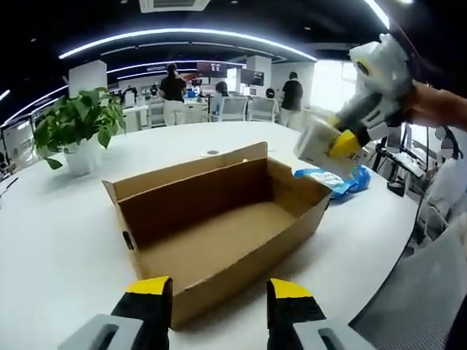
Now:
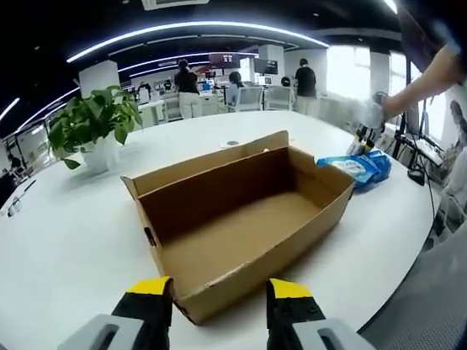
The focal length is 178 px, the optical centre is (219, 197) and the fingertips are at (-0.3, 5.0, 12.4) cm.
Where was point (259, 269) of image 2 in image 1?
[233, 276]
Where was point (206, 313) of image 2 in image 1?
[184, 317]
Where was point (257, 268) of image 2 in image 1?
[231, 275]
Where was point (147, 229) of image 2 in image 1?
[126, 233]
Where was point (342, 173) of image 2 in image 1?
[319, 185]
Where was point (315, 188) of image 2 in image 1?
[292, 199]
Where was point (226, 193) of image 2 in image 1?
[204, 200]
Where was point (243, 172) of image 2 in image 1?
[222, 181]
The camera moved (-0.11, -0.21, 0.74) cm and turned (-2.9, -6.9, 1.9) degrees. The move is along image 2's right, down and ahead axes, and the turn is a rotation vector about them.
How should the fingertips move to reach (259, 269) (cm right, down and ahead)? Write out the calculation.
Match in image 1: (233, 276)
Lens distortion: small
Corrected for the turn = (233, 276) rotated by (2.9, 6.9, -1.9) degrees = (257, 266)
Disparity in y = 266 - 269 = -3 px, too small to triangulate
Depth by eye ~ 16.0 cm
Right of the camera ~ 3.9 cm
Down from the camera ~ 7.1 cm
From the fingertips = (right, down, depth) - fingertips = (3.9, 7.1, 16.0) - (-0.3, 5.0, 12.4) = (4.2, 2.1, 3.6) cm
Between the fingers? no
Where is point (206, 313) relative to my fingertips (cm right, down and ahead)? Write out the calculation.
Match in image 1: (184, 317)
Lens distortion: too large to triangulate
Depth by eye ~ 16.0 cm
Right of the camera ~ -1.4 cm
Down from the camera ~ 12.4 cm
From the fingertips = (right, down, depth) - fingertips = (-1.4, 12.4, 16.0) - (-0.3, 5.0, 12.4) = (-1.1, 7.4, 3.6) cm
Between the fingers? no
